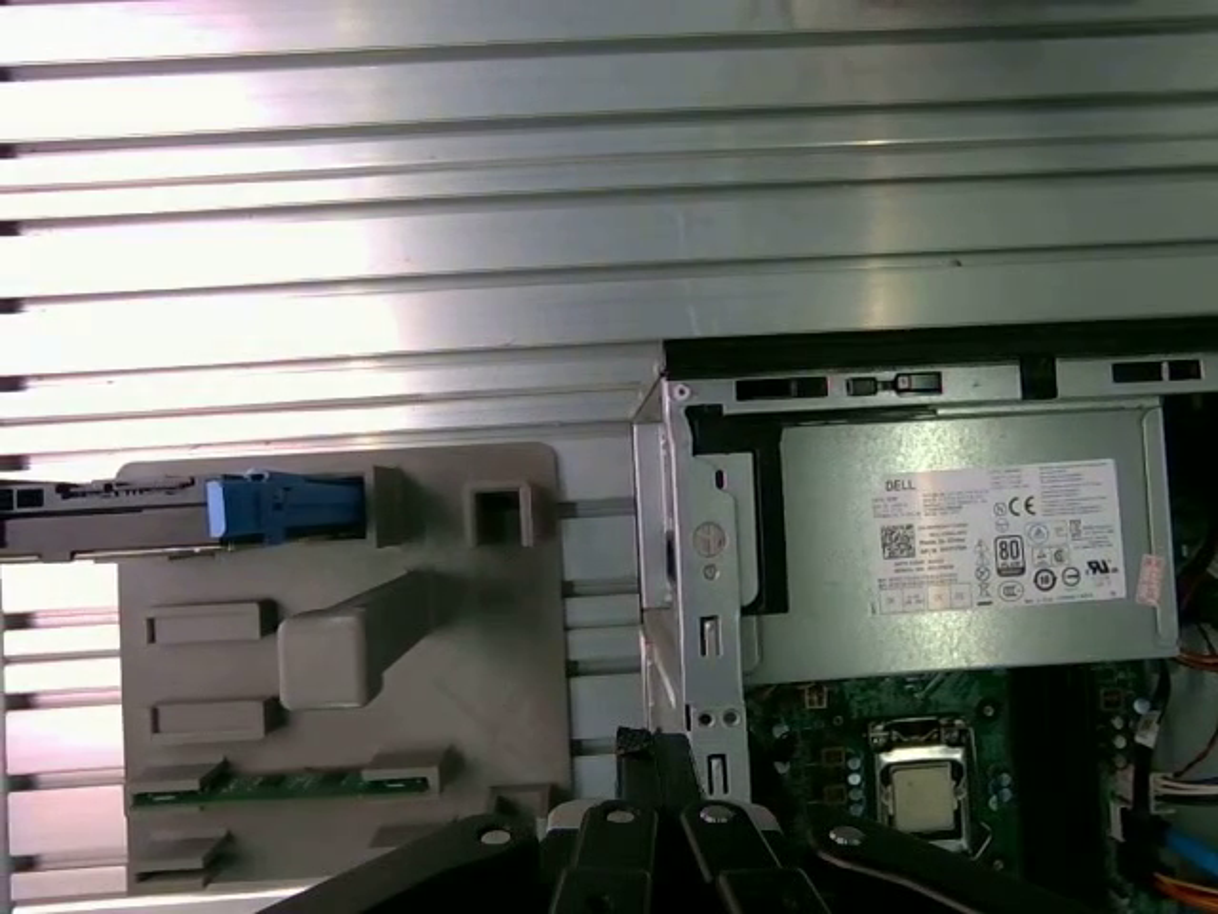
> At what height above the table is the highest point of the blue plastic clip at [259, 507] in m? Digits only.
0.164
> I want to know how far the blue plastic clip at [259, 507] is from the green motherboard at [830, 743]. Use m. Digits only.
0.276
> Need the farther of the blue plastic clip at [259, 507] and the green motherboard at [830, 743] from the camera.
green motherboard
